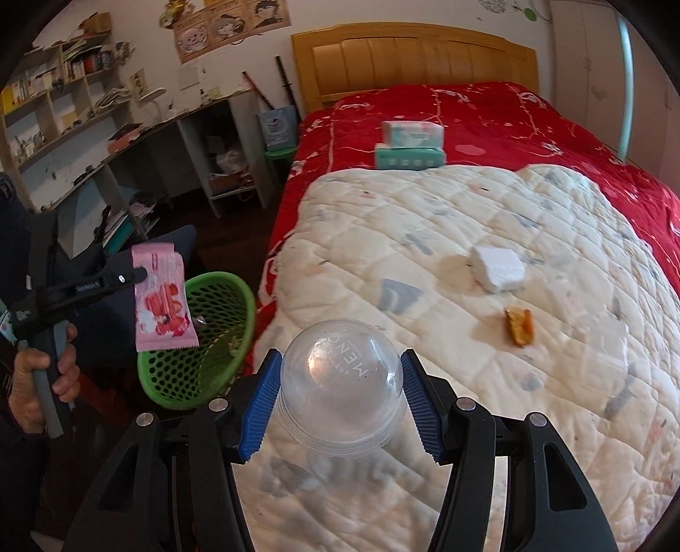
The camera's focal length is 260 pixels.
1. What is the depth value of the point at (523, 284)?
about 25.5 cm
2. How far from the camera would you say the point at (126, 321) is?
about 40.2 cm
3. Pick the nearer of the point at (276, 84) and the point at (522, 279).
the point at (522, 279)
